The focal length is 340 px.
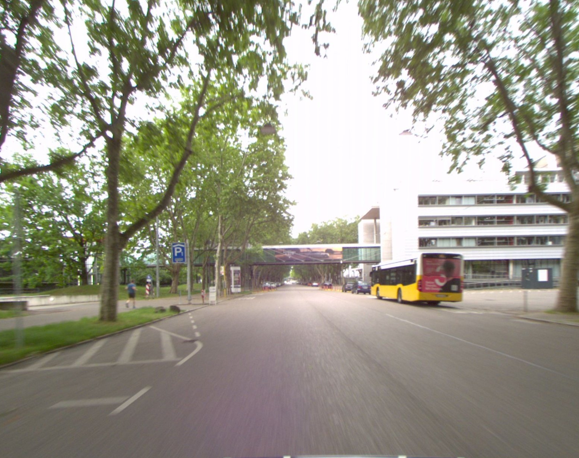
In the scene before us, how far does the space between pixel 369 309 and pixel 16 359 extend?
15.3 metres

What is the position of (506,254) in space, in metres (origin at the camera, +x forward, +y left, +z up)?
(47.66, -30.11, -3.76)

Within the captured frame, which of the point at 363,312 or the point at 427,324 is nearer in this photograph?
the point at 427,324

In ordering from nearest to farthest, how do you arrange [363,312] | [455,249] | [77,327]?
1. [77,327]
2. [363,312]
3. [455,249]

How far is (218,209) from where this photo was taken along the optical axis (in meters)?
35.2

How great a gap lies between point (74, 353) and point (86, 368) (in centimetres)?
279

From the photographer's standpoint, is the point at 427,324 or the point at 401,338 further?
the point at 427,324

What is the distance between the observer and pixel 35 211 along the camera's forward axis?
117ft

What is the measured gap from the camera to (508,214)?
48.2m

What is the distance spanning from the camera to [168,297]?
117ft

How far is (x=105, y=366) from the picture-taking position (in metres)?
7.29

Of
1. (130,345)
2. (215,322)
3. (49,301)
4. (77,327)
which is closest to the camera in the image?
(130,345)

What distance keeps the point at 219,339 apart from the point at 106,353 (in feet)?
10.1

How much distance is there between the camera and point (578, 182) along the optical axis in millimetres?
14357

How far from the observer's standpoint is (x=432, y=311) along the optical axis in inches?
698

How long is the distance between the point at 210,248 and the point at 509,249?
46919mm

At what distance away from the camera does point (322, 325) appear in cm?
1215

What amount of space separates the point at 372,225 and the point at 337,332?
62816 mm

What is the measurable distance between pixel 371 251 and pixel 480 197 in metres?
18.7

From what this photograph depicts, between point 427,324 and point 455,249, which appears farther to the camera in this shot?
point 455,249

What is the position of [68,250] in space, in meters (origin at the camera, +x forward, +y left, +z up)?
(29.97, 19.48, -1.97)

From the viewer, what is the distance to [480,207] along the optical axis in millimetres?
48623

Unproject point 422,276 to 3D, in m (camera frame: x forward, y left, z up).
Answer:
(18.57, -7.25, -2.68)
